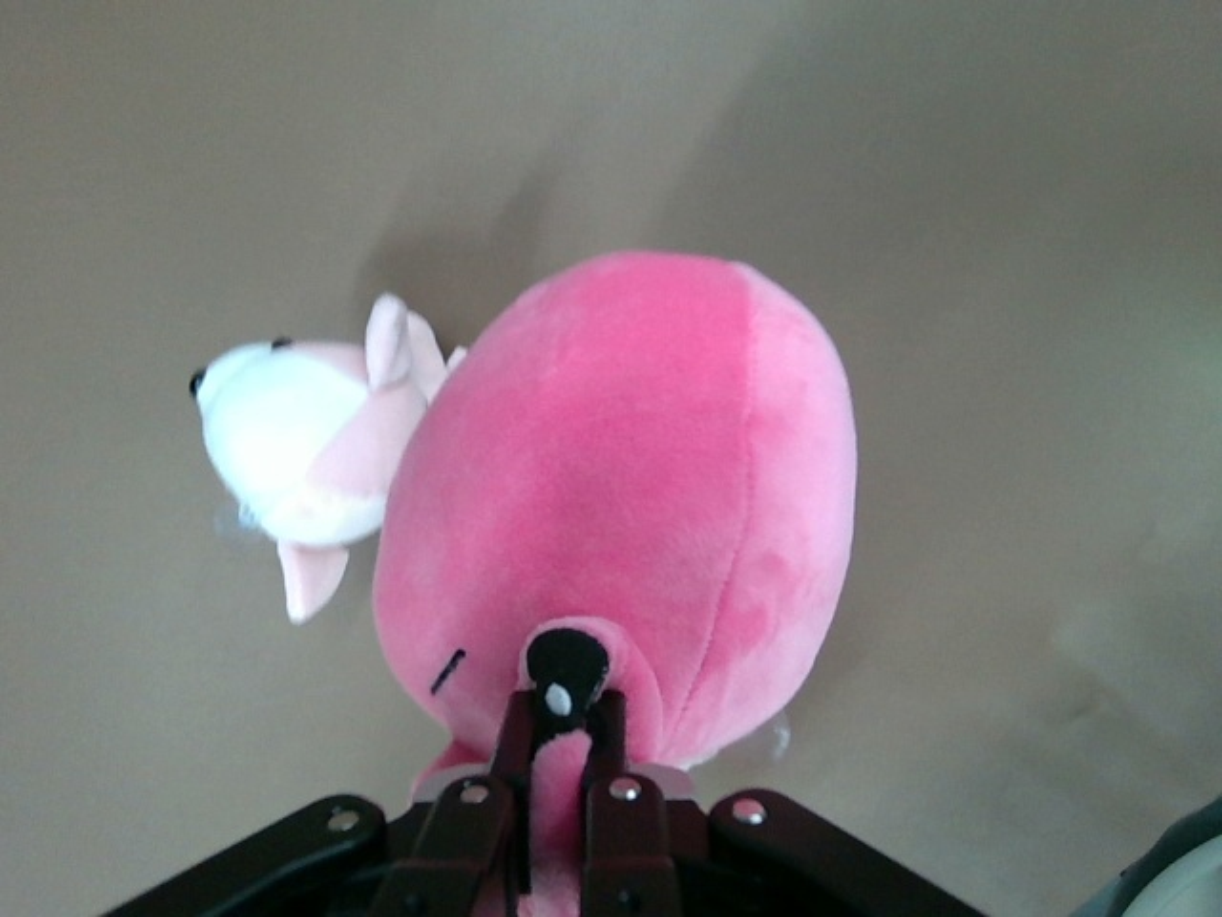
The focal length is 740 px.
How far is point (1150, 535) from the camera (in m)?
0.55
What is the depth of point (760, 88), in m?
0.44
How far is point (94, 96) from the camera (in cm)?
43.6
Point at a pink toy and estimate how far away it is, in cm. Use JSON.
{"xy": [621, 495], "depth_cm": 20.4}
